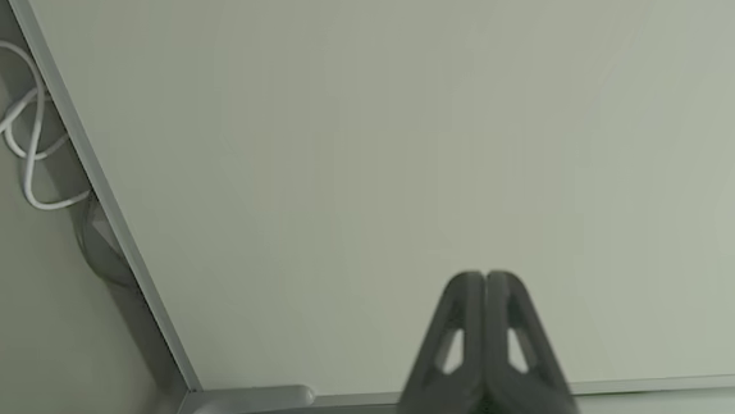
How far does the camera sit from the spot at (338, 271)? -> The spot at (338, 271) has a depth from the camera of 80.5 cm.
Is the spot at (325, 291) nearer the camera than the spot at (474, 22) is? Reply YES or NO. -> NO.
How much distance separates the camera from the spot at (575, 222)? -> The spot at (575, 222) is at a depth of 71.4 cm.
